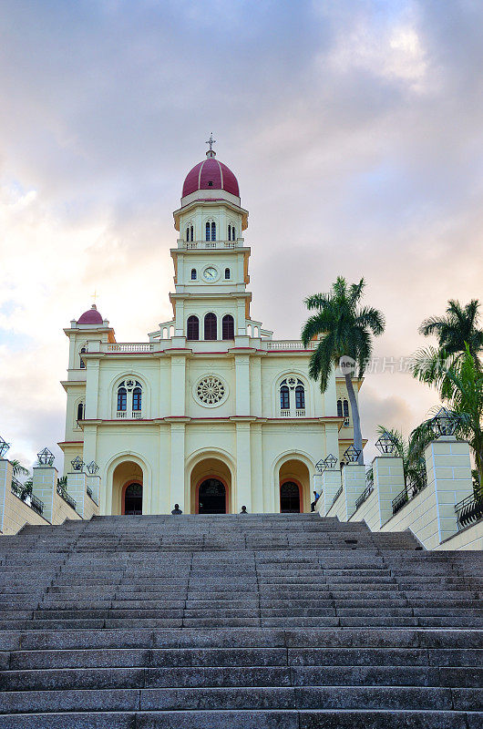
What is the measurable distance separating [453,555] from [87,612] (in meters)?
6.74

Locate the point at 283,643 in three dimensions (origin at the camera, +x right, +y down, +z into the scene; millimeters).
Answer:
(506, 3338, 8969)

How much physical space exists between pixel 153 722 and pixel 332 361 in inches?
1013

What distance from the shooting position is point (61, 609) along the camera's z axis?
1080 centimetres

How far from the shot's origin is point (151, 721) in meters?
7.14

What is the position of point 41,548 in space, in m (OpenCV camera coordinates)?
(-4.24, 3.90, 15.92)

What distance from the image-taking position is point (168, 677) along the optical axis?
8078 millimetres

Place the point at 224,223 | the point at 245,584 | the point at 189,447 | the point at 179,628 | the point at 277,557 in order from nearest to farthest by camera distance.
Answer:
1. the point at 179,628
2. the point at 245,584
3. the point at 277,557
4. the point at 189,447
5. the point at 224,223

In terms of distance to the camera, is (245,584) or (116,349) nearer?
(245,584)

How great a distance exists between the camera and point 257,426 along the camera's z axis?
132ft

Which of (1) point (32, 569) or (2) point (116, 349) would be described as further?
(2) point (116, 349)

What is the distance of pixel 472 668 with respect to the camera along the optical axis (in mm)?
8086

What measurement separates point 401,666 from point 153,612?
3726mm

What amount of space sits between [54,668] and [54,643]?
0.67 meters

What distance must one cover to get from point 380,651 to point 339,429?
3451 cm

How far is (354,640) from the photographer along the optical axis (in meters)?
9.00

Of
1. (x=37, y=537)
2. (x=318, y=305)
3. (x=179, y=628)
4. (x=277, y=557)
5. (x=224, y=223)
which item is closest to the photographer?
(x=179, y=628)

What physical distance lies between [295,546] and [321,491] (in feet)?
50.8

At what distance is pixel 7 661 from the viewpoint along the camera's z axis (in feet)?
28.1

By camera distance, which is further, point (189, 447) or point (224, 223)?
point (224, 223)

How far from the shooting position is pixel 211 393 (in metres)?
41.6

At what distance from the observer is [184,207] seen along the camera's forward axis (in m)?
48.3

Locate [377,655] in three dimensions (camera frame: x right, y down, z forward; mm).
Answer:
(1550, 3312, 8539)
